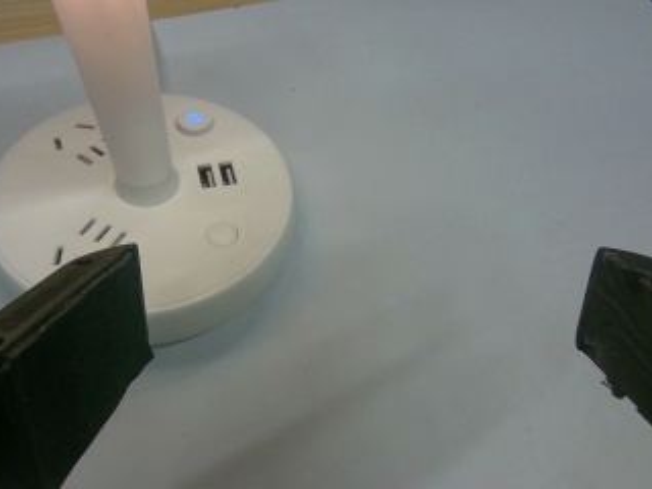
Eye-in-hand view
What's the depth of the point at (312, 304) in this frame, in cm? Approximately 18.8 centimetres
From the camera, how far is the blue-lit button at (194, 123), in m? Approximately 0.193 metres
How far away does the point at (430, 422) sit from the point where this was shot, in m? Approximately 0.168 metres
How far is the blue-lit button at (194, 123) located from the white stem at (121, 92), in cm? Approximately 6.4 centimetres
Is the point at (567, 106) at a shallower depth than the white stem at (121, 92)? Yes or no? No
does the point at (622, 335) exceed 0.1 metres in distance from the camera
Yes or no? No
